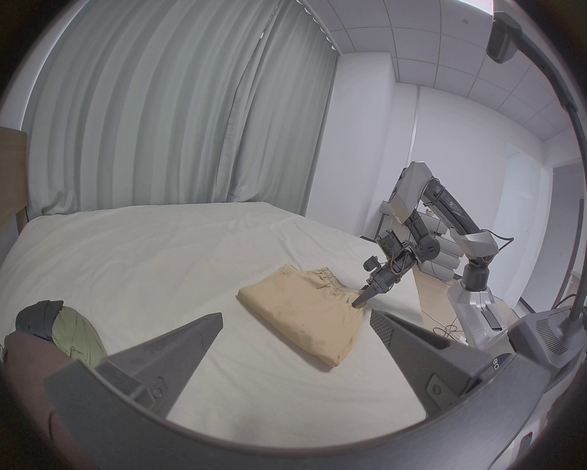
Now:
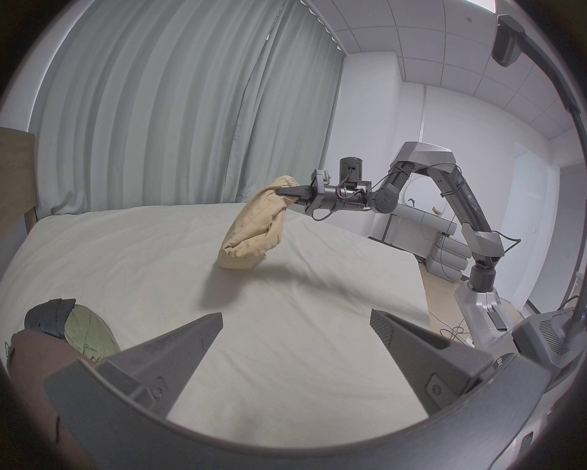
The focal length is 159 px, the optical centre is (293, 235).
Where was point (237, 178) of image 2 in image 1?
[228, 177]
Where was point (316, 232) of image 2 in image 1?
[308, 231]
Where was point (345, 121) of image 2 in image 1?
[338, 121]
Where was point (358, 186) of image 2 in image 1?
moved
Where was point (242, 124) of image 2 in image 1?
[234, 123]
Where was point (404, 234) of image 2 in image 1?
[397, 233]
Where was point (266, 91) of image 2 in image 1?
[259, 90]
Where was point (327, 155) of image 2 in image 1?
[319, 155]
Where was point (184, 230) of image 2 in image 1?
[173, 230]
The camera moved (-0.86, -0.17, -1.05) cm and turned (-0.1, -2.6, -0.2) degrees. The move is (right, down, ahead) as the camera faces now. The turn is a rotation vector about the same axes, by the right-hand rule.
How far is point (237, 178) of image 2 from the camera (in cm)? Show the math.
Same point in image 1: (228, 177)
Lens distortion: small
With the camera's turn undone = (228, 177) rotated by (0.1, 2.6, 0.2) degrees = (236, 177)
Shift in x = 236 - 237 = -1 px, too small to triangulate
Depth by eye ≈ 125.6 cm
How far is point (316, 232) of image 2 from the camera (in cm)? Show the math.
Same point in image 1: (308, 231)
Lens distortion: small
With the camera's turn undone = (308, 231) rotated by (0.1, 2.6, 0.2) degrees = (315, 231)
Shift in x = 315 - 316 = -1 px, too small to triangulate
Depth by eye ≈ 99.5 cm
